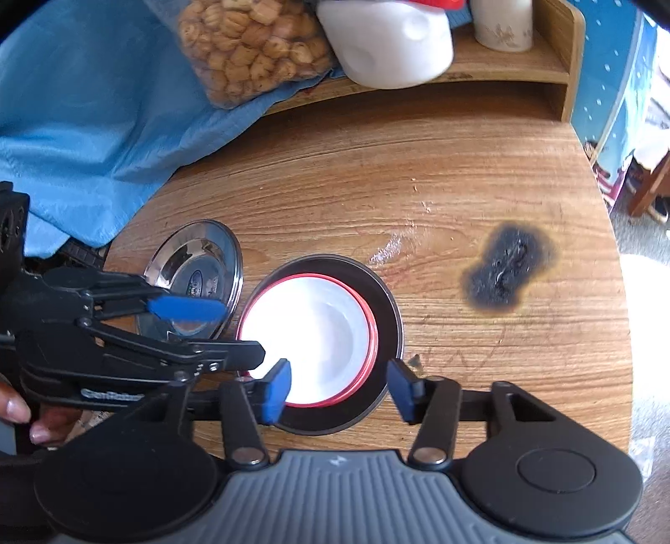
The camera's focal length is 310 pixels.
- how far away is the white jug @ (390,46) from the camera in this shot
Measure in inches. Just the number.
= 7.4
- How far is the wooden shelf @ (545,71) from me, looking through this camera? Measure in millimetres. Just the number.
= 191
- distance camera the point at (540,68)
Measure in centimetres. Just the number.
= 19.3
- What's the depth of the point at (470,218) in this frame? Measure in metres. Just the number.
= 0.246
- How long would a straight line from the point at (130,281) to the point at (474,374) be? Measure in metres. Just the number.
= 0.256
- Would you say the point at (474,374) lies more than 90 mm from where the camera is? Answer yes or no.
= Yes.
